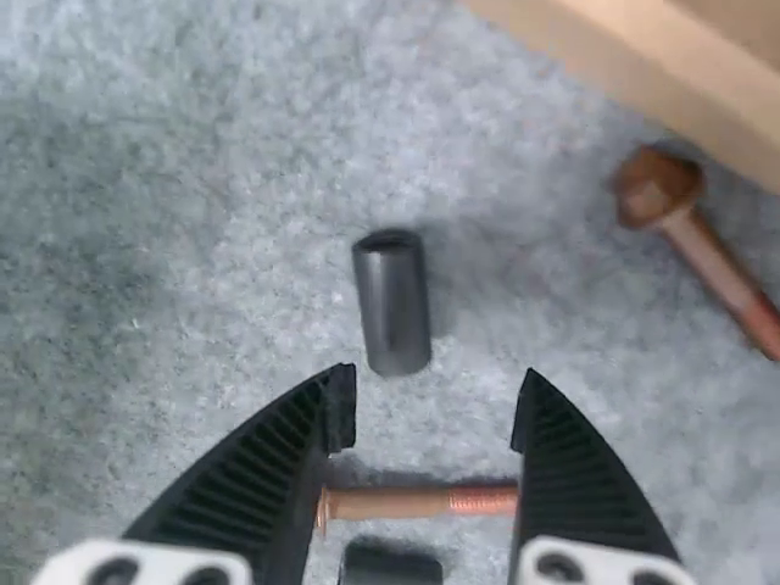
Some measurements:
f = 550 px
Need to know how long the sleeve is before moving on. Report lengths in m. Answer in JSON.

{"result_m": 0.038}

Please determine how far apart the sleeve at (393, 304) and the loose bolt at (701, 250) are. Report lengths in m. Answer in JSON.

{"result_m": 0.076}

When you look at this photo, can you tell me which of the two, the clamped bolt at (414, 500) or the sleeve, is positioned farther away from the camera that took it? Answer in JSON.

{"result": "clamped bolt"}

